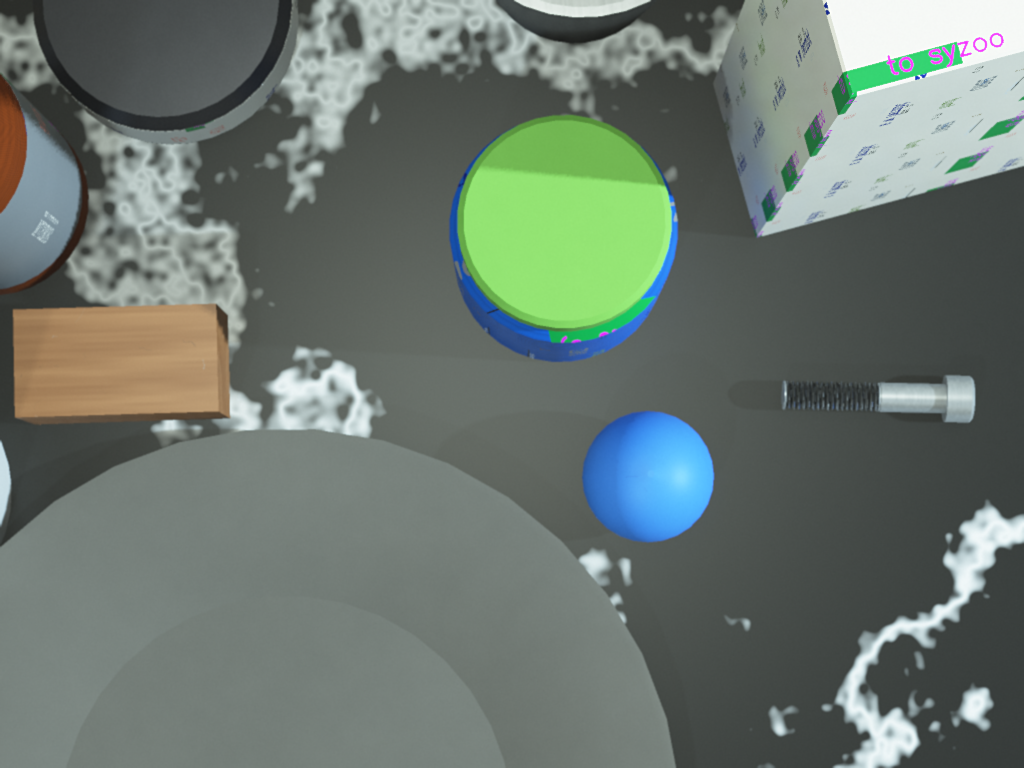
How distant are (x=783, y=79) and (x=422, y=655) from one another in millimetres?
252

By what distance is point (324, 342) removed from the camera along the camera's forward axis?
0.94 m

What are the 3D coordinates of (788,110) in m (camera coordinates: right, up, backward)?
(0.077, 0.077, -0.781)

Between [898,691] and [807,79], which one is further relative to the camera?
[898,691]

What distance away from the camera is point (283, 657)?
0.92 meters

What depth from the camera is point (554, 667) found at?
0.91m

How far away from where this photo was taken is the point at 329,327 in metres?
0.94

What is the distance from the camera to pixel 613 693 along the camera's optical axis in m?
0.91

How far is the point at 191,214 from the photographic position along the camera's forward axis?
938 mm

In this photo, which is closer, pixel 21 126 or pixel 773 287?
pixel 21 126

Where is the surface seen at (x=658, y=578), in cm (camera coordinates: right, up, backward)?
(4.9, -6.5, -92.8)

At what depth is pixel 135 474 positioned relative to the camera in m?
0.92

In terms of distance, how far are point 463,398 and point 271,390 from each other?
6.4 cm

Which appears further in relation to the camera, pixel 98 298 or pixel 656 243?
pixel 98 298

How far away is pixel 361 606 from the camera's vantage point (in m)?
0.92

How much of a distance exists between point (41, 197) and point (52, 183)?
0.041 ft

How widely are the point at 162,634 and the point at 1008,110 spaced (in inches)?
13.12

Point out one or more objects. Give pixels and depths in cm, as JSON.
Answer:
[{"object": "bolt", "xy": [887, 397], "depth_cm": 92.0}, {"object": "block", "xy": [121, 364], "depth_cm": 89.7}]
